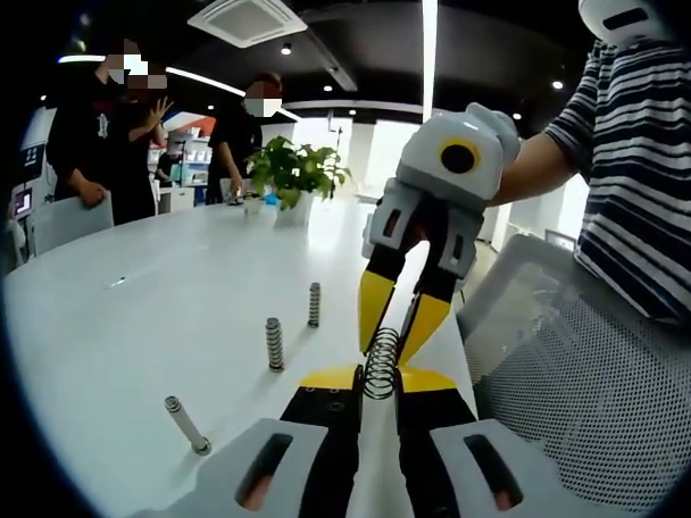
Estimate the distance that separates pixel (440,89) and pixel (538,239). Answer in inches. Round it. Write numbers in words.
one hundred sixty inches
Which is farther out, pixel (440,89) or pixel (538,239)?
pixel (440,89)
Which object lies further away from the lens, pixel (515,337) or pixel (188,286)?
pixel (188,286)
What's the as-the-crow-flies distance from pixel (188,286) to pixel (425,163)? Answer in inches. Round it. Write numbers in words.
sixteen inches
